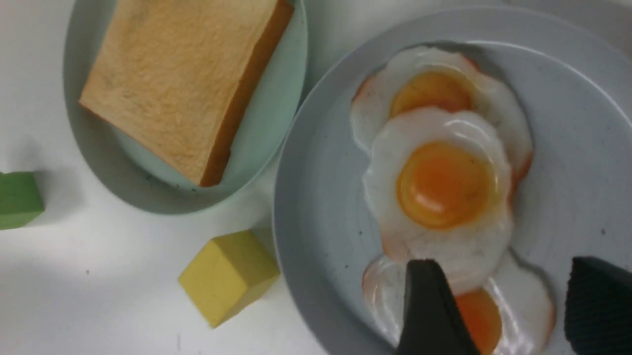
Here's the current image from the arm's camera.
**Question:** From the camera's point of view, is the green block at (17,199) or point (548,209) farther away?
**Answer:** The green block at (17,199)

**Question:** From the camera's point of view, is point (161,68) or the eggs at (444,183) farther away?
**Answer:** Point (161,68)

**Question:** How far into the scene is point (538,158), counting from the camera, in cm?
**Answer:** About 20.5 cm

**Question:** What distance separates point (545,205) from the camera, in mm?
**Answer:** About 204 mm

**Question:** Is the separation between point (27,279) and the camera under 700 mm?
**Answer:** Yes

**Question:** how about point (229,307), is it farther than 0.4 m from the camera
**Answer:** No

